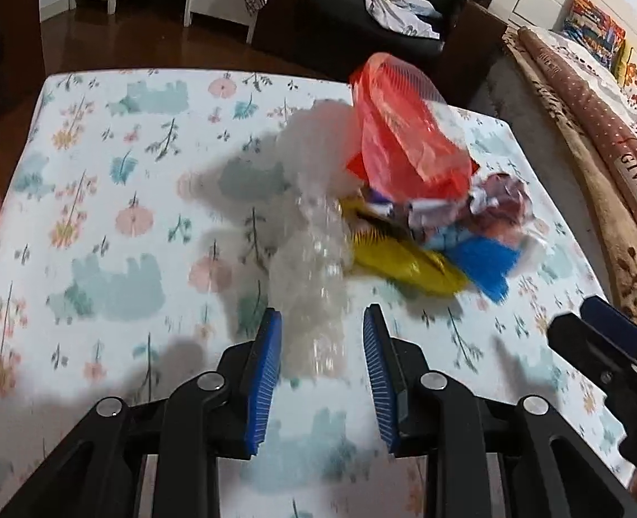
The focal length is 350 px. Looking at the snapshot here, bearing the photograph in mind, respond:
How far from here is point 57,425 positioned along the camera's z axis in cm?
10.9

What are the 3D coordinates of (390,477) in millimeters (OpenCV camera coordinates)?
(34, 108, 142)

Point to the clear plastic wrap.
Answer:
(312,274)

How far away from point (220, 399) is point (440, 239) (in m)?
0.134

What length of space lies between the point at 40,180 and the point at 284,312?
17.8 cm

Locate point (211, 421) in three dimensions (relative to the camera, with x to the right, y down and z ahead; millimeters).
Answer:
(-25, 39, 72)

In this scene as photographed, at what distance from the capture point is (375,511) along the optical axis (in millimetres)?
131

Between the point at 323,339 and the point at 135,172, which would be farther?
the point at 135,172

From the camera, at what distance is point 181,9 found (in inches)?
53.35

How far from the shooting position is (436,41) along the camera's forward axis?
39.14 inches

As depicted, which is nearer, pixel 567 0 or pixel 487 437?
pixel 487 437

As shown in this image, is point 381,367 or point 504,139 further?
point 504,139

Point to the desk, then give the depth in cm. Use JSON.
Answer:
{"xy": [108, 218], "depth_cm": 17.2}

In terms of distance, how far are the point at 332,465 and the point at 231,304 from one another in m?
0.094

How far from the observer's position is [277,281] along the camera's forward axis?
15.4 centimetres

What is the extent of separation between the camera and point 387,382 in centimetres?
8.4

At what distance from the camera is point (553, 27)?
1.143m

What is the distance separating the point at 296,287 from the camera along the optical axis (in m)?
0.149

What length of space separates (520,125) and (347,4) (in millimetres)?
756
